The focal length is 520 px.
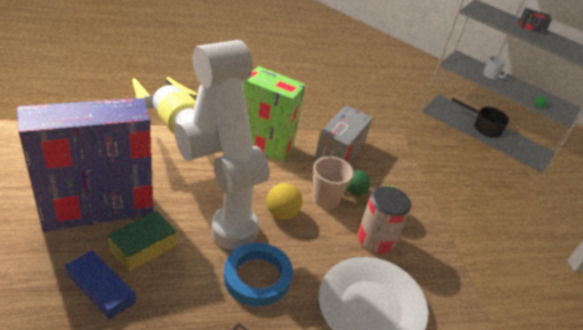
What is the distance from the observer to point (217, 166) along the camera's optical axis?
0.83m

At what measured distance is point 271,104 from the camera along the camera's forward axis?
1.03m

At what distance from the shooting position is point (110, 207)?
904 mm

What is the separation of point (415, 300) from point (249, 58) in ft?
1.57

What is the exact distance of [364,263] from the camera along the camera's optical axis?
907 millimetres

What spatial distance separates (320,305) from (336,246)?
14.8cm

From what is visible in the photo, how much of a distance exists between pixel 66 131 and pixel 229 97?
23.0cm

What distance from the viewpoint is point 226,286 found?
0.84 metres

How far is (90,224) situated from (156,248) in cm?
13.1

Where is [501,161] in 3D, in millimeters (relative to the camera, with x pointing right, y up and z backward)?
(1093, 18, -2620)

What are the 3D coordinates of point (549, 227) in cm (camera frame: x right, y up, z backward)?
(118.7, -29.0, -229.0)

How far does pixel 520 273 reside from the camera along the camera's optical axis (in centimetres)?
205.7

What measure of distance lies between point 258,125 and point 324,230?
25.8 cm

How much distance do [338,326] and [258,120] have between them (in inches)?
17.67

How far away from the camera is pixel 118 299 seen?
78.6 cm

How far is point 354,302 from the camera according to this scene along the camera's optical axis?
2.817 ft

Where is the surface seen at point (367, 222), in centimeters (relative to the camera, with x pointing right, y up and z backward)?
(13.6, -10.2, -92.0)

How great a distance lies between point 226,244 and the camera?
0.90 metres
